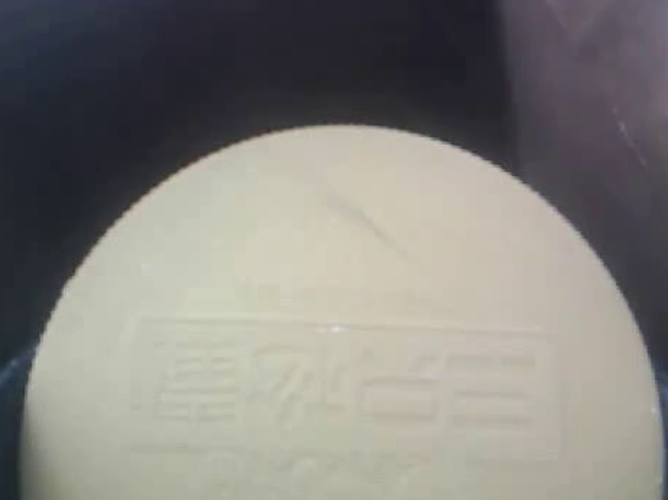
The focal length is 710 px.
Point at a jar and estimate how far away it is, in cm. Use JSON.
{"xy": [343, 372], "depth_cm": 7.7}
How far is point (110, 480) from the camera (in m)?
0.07
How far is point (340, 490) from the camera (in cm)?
7.2
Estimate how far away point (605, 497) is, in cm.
7.3
